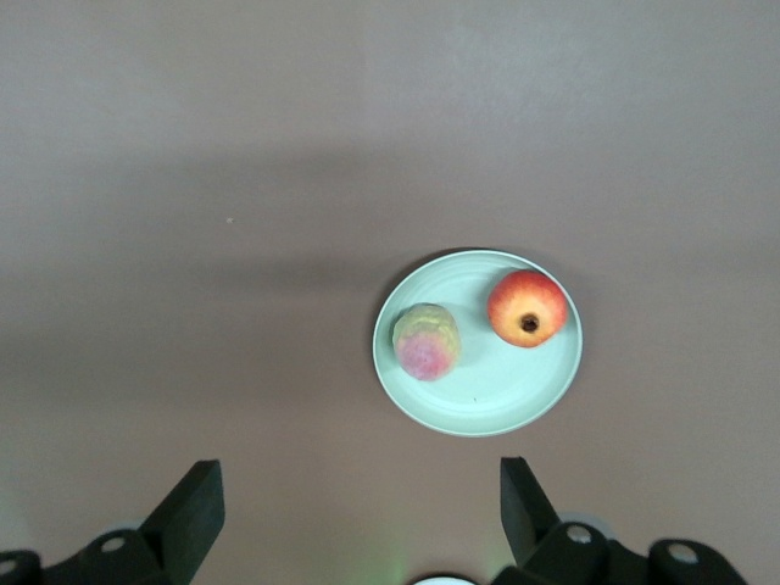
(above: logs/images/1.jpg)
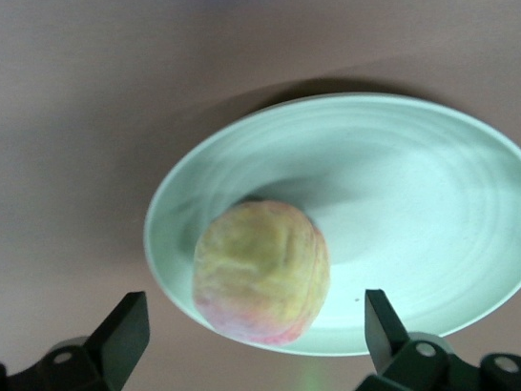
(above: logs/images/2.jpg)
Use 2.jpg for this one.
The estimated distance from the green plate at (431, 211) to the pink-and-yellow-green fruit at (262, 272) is four inches.
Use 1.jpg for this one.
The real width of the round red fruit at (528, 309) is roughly three inches.
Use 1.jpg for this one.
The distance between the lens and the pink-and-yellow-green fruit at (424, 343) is nineteen inches.
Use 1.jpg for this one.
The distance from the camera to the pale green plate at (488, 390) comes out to twenty-two inches.
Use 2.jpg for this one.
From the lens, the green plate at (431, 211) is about nine inches away.
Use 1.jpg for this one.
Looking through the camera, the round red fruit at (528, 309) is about seventeen inches away.
